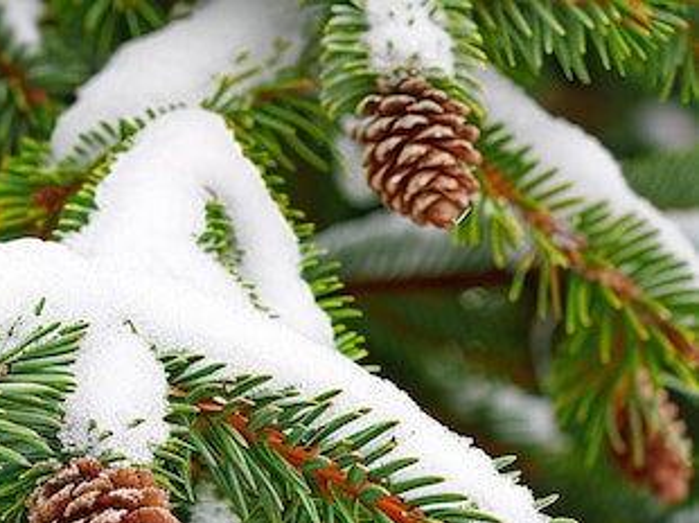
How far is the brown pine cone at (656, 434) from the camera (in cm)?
119.9
